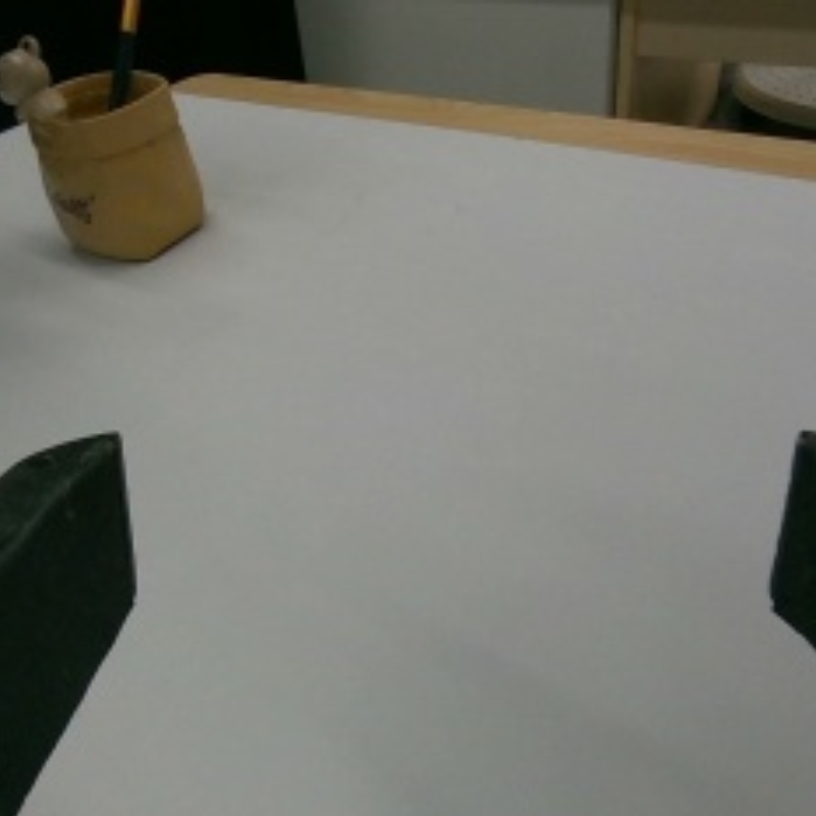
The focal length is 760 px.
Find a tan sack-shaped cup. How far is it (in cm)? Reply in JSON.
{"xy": [120, 173], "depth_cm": 36.9}
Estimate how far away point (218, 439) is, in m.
0.282
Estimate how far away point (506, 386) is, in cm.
28.4
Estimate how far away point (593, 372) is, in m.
0.283
